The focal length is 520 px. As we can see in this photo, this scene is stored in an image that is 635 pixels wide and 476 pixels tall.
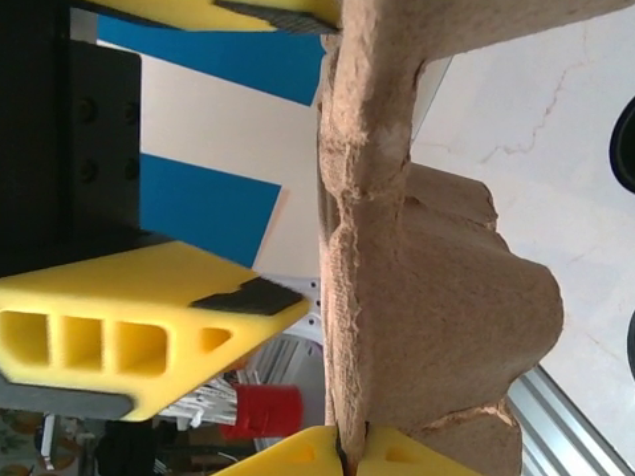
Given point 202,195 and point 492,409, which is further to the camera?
point 202,195

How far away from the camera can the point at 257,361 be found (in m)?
1.10

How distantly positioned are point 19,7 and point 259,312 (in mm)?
89

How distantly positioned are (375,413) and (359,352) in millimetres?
21

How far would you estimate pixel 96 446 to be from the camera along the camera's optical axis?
2804 millimetres

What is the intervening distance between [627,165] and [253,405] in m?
0.66

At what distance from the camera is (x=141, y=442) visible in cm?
283.9

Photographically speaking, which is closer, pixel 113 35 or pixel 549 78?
pixel 549 78

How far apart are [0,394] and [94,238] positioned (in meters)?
0.05

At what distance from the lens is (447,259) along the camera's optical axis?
89 mm

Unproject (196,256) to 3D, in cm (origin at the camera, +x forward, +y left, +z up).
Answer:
(13.3, 3.0, -0.5)

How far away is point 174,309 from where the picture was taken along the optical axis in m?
0.10

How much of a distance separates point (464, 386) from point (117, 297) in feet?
0.22

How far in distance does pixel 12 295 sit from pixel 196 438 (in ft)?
10.79

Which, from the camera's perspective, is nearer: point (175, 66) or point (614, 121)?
point (614, 121)

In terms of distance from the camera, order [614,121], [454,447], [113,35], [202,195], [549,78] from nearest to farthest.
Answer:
[454,447], [614,121], [549,78], [113,35], [202,195]

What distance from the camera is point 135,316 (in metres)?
0.10

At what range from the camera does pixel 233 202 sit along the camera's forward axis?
781mm

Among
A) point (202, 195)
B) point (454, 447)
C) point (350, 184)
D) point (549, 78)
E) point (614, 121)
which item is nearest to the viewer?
point (350, 184)

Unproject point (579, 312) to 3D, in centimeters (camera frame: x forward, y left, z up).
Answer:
(43.7, -22.8, -6.4)

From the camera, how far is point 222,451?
9.870 feet

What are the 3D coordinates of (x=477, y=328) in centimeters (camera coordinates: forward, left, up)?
(8.9, -2.8, -1.6)

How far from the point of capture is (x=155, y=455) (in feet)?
9.52
